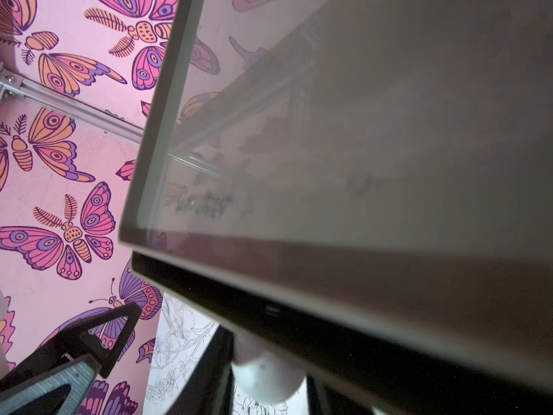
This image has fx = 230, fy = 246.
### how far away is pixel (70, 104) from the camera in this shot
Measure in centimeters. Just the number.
51.3

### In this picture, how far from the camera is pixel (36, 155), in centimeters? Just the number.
48.8

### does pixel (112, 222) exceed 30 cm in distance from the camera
Yep

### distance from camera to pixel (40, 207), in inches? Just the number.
19.1

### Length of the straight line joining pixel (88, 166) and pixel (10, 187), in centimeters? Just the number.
13.7

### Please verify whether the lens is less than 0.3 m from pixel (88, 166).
Nope

